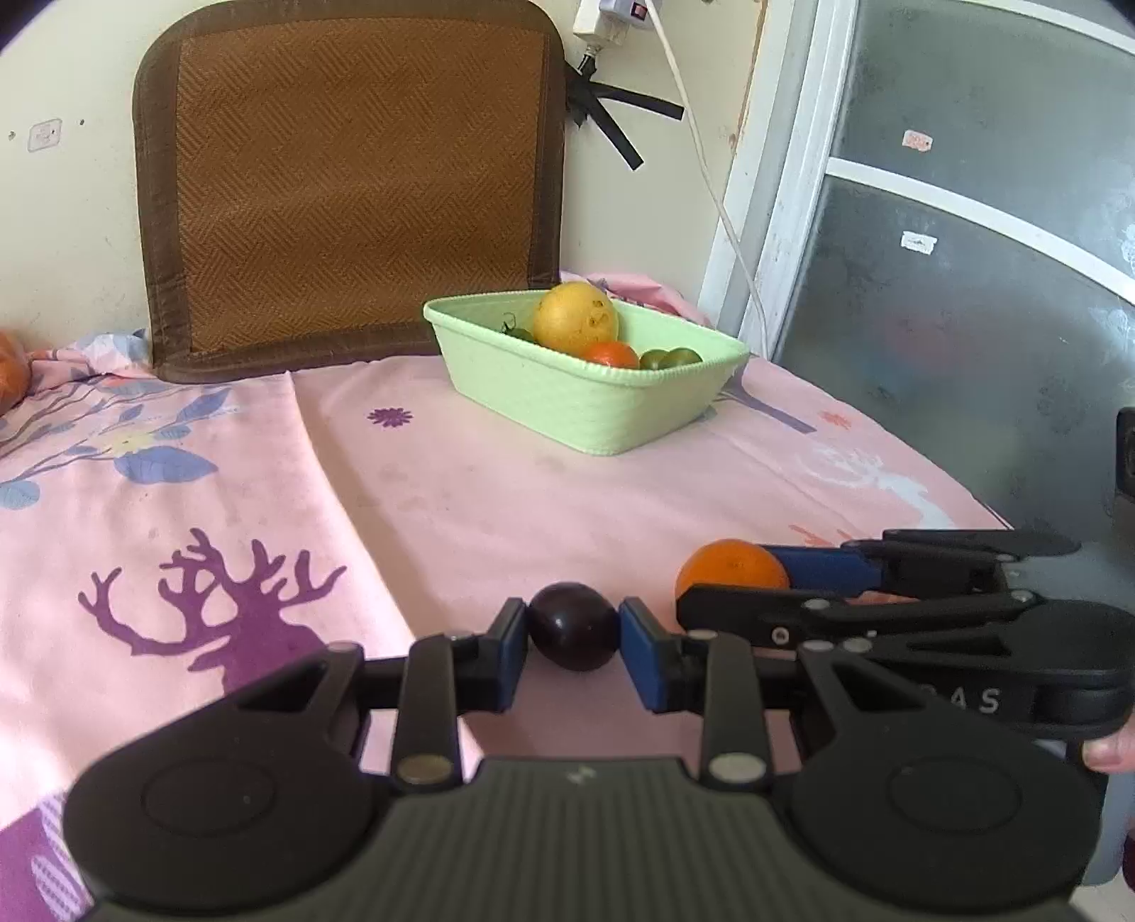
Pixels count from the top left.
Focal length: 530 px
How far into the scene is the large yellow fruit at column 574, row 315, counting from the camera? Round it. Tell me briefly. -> 36 cm or so.
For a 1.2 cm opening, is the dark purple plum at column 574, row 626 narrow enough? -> No.
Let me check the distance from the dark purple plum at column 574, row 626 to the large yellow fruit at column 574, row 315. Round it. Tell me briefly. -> roughly 27 cm
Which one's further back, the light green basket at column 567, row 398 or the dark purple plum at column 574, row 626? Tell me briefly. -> The farther one is the light green basket.
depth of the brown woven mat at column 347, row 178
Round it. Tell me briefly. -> Somewhere near 35 cm.
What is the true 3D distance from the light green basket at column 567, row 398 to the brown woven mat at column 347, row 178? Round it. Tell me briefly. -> Around 30 cm.
